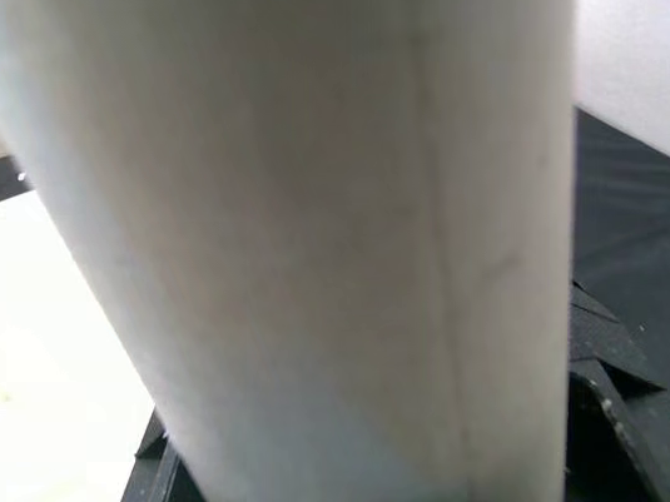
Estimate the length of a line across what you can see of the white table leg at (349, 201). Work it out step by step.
True span ~ 5.7 cm
Edges: (43, 201), (571, 201)
Apparent span = 571 - 43 = 528 px
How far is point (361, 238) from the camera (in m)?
0.048
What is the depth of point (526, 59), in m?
0.047
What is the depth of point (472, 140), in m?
0.047
